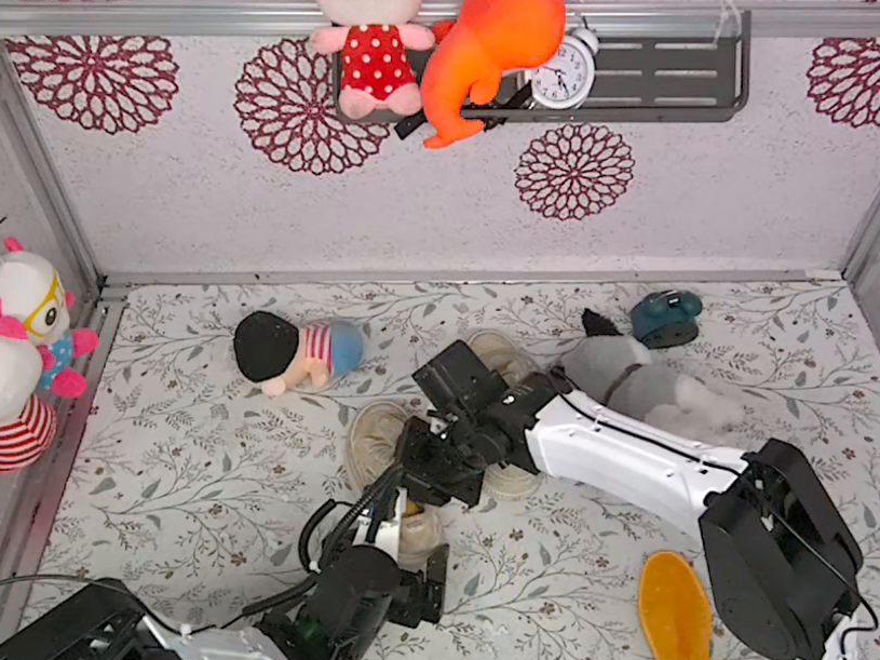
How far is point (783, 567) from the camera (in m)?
0.530
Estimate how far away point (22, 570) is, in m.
0.954
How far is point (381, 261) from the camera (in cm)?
126.5
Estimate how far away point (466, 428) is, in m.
0.778
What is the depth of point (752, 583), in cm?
53.4
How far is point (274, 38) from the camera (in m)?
0.987
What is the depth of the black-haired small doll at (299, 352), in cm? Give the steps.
Edge pixels: (233, 352), (365, 352)
Real size ≈ 17.3 cm
Apparent size = 365 - 233 = 132 px
Focal length ≈ 800 px
Depth = focal length × real size / apparent size = 800 × 17.3 / 132 = 104.8 cm
